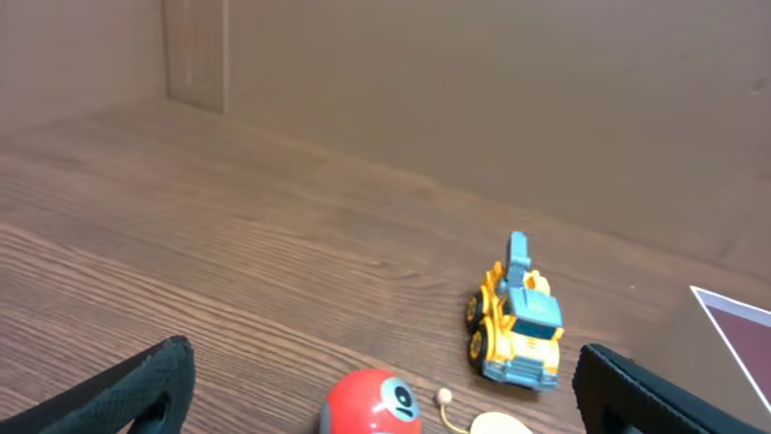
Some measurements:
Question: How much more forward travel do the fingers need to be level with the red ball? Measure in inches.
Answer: approximately 2.9in

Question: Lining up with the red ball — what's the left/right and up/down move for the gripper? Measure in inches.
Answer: left: 0.3in; down: 4.4in

